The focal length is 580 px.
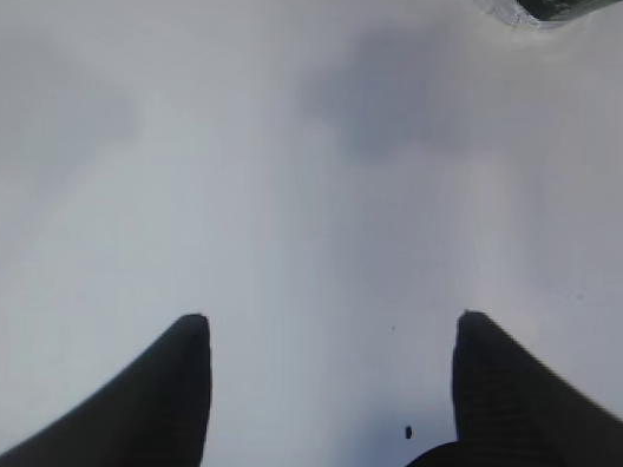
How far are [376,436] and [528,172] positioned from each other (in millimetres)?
152

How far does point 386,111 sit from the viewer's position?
0.28 metres

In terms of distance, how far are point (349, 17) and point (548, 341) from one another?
0.626ft

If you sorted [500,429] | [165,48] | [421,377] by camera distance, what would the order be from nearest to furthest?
[500,429] < [165,48] < [421,377]

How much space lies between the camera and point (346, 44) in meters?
0.28

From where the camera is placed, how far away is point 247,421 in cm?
28.1

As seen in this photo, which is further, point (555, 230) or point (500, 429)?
point (555, 230)

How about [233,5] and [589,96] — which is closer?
[233,5]

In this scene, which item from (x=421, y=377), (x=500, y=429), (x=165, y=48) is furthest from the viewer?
(x=421, y=377)

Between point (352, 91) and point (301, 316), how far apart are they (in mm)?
112

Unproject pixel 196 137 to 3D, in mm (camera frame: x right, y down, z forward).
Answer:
(-54, -45, 273)

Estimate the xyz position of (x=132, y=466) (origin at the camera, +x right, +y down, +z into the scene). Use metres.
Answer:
(-0.023, 0.031, 0.079)

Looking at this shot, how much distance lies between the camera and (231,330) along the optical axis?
0.28 m

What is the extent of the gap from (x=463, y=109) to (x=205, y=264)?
0.15 m

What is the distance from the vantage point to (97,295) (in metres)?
0.27

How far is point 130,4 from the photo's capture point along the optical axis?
266 millimetres

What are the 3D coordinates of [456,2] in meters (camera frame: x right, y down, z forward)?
(0.072, -0.115, 0.284)

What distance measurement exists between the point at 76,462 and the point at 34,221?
221 millimetres

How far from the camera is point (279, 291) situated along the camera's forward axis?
0.28m

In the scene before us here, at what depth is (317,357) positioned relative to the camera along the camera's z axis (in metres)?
0.28

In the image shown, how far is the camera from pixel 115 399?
3.44 inches

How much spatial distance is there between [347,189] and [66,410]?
16.4cm
